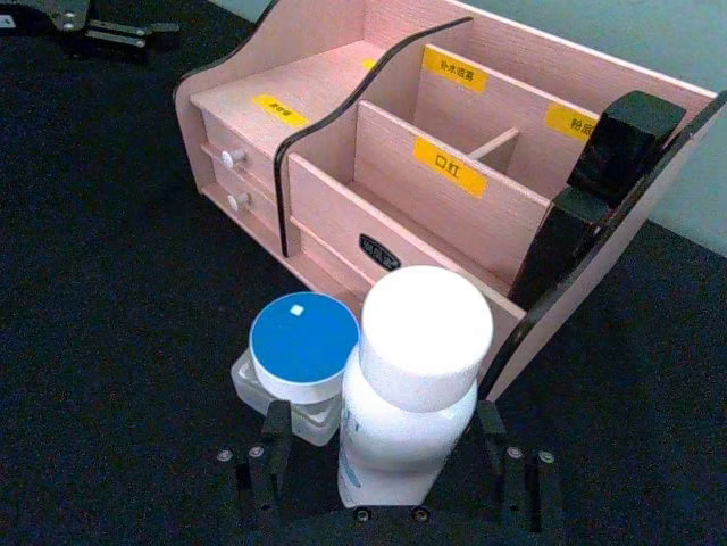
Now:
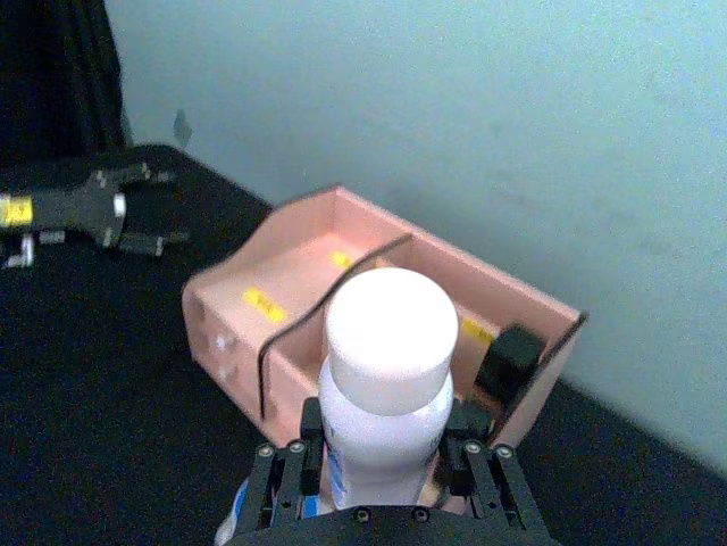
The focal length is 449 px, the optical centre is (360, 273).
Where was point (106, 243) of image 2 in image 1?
[68, 26]
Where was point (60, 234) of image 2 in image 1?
[9, 18]
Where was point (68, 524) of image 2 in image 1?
[62, 362]
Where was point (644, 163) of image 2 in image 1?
out of view
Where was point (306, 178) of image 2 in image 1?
out of view
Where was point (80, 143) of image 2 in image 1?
out of view
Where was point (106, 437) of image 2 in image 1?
[100, 273]
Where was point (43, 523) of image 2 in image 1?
[33, 360]
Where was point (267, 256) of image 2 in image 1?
[281, 60]
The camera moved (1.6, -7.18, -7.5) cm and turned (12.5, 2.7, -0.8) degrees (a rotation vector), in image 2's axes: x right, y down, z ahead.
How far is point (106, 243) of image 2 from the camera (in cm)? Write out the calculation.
Match in image 1: (68, 26)
Lens distortion: small
Corrected for the turn = (68, 26) rotated by (-12.5, -2.7, 0.8) degrees = (68, 132)
Parallax in y = 132 − 243 = -111 px
Pixels from centre = 132 − 273 = -141 px
Depth = (focal length × move down − pixels from centre × move ahead) / parallax = (449 × (-7.18) − (-141) × (-7.5)) / (-111) = (-3223.82 − 1057.5) / (-111) = -4281.32 / (-111) = 38.6 cm
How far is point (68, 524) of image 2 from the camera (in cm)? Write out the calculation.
Match in image 1: (62, 362)
Lens distortion: small
Corrected for the turn = (62, 362) rotated by (-12.5, -2.7, 0.8) degrees = (5, 471)
Parallax in x = 5 − 68 = -63 px
Pixels from centre = 5 − 360 = -355 px
Depth = (focal length × move right − pixels from centre × move ahead) / parallax = (449 × 1.6 − (-355) × (-7.5)) / (-63) = (718.4 − 2662.5) / (-63) = -1944.1 / (-63) = 30.9 cm
